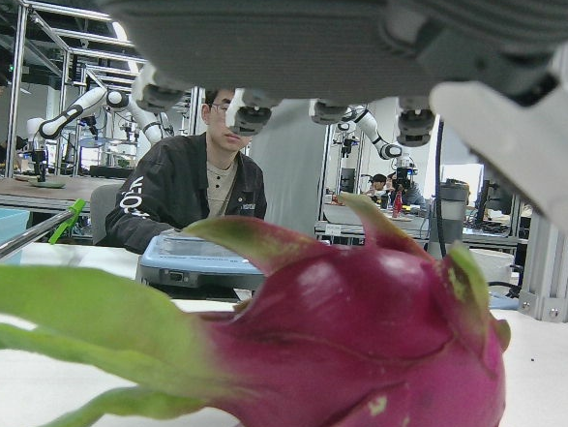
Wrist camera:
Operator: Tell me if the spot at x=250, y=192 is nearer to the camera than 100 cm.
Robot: no
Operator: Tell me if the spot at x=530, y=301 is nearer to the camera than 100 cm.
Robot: yes
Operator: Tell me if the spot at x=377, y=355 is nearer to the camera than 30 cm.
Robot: yes
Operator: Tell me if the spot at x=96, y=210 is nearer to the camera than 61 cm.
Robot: no
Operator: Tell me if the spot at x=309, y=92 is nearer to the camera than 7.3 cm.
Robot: no
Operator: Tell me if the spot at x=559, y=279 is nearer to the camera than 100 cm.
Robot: yes
